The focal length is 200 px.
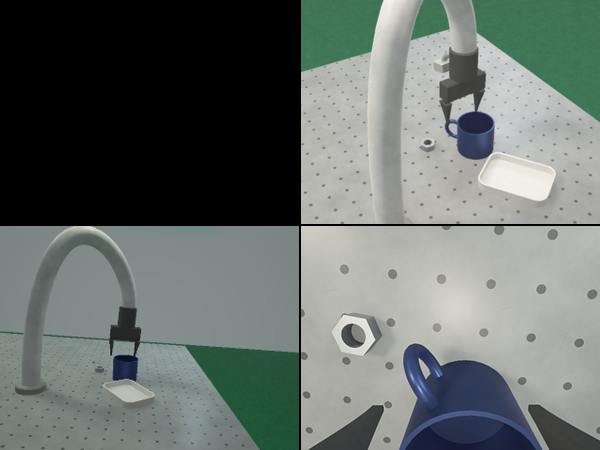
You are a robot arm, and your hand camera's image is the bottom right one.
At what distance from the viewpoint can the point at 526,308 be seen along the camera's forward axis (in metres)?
0.172

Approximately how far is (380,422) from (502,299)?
0.169m

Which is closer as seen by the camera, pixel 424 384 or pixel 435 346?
pixel 424 384

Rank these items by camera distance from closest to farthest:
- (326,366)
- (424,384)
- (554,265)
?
(424,384), (554,265), (326,366)

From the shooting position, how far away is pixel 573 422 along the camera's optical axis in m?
0.197

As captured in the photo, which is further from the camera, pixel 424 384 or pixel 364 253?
pixel 364 253

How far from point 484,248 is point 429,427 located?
17.1cm

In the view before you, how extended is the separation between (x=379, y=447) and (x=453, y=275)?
7.48 inches

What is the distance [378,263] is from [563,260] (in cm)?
15.0

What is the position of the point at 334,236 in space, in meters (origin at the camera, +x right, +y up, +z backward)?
(-0.095, 0.084, -0.163)

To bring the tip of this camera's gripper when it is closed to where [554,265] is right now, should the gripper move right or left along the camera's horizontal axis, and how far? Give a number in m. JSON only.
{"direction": "right", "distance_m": 0.081}

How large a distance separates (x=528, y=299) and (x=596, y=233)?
69 mm

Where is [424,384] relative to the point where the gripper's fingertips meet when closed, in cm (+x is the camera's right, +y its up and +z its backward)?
(-1.8, 1.3, -0.3)

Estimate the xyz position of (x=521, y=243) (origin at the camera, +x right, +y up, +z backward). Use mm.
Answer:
(56, 75, -161)

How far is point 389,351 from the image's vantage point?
18.5cm

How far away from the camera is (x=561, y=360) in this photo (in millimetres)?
182

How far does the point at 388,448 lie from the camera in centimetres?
21.1

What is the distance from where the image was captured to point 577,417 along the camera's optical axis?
19.5 cm

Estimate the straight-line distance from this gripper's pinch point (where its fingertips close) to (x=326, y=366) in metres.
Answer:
0.144

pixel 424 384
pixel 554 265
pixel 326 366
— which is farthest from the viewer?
pixel 326 366

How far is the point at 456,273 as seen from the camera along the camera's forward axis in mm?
167

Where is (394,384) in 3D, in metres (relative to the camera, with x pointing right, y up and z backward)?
(-0.055, -0.045, -0.193)

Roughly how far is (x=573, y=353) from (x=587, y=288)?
5.6 centimetres

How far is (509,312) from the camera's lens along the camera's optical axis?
174 mm

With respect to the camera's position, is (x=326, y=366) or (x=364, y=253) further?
(x=326, y=366)

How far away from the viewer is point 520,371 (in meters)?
0.186
